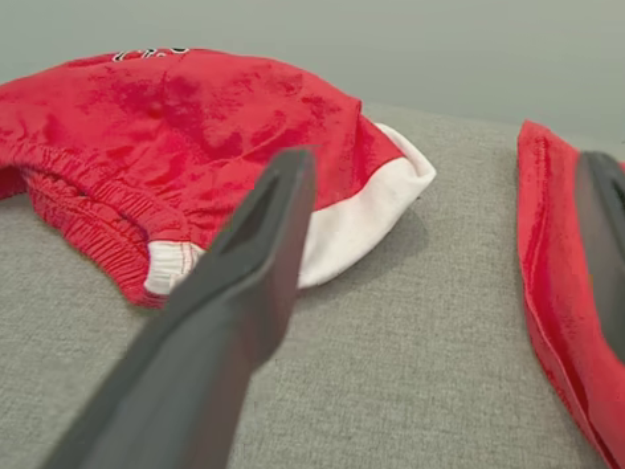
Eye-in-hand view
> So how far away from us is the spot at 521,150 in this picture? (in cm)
roughly 38.2 cm
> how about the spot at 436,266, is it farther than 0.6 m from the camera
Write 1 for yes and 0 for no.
0
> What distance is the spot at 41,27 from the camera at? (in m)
roughly 0.863 m
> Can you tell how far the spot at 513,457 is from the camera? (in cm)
roughly 24.3 cm
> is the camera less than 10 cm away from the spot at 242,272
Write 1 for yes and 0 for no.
1
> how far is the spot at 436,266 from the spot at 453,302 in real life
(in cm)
roughly 2.6 cm
